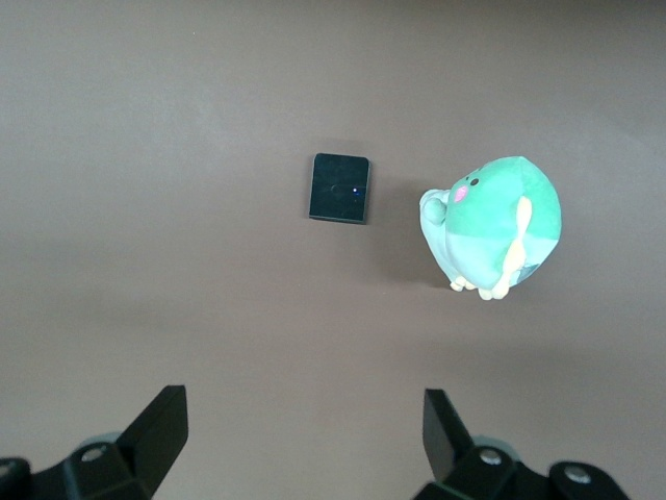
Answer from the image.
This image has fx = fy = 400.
Between the point at (394, 358) and the green plush @ (494, 225), which is at greater depth?
the point at (394, 358)
The point at (463, 181) or the point at (307, 211): which one is nearer the camera?
the point at (463, 181)
What's the camera depth reading for the point at (239, 175)? Round it. Say it as you would aloud.
fifty-four centimetres
Which is the far one, the point at (378, 401) or the point at (521, 169)?
the point at (378, 401)
camera to the point at (22, 140) distance pls
Round it. Say it as you would aloud.
fifty-five centimetres
What distance is there between the green plush @ (494, 225) and the point at (463, 181)? Round it. Say it as you would aloud.
six centimetres
